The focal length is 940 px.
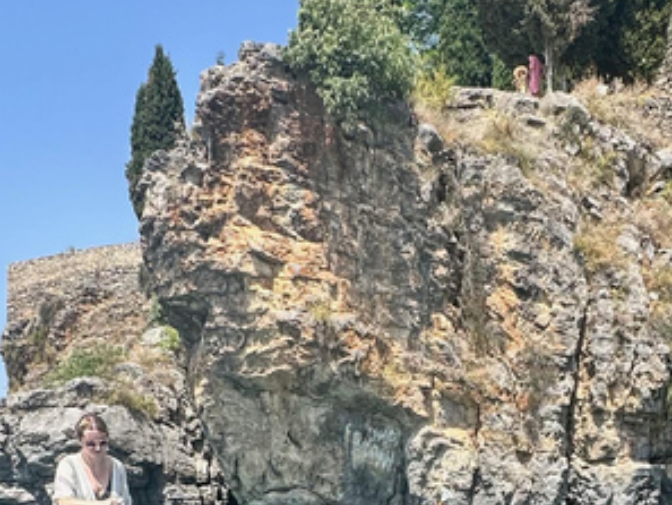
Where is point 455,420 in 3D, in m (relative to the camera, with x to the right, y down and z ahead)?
(3.14, 4.35, 24.15)

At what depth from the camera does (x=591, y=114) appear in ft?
96.0

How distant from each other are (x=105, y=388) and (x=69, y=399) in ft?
4.06

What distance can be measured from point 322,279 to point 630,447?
9467 millimetres

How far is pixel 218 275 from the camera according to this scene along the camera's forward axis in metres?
24.6

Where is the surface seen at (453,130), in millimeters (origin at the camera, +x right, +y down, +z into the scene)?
(3341, -3424, 26310)

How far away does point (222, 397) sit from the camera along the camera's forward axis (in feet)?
86.1

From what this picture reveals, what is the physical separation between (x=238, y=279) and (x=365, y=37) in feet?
22.9

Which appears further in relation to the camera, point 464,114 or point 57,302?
point 57,302

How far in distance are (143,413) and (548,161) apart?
57.4ft

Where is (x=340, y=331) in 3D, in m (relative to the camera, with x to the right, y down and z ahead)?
(0.17, 2.00, 23.86)

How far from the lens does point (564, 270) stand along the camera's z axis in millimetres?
24801

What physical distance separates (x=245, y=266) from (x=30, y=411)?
45.2ft

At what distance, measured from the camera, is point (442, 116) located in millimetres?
26648

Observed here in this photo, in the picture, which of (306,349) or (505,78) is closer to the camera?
(306,349)

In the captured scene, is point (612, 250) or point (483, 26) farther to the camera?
point (483, 26)

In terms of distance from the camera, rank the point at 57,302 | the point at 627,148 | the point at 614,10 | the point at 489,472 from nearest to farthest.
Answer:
the point at 489,472
the point at 627,148
the point at 614,10
the point at 57,302

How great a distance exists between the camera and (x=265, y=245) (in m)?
24.5

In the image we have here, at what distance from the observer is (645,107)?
33254 millimetres

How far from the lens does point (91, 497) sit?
8901 millimetres

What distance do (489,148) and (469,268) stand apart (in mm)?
3363

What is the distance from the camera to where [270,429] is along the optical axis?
1007 inches

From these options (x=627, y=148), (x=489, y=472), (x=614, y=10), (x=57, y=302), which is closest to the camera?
(x=489, y=472)
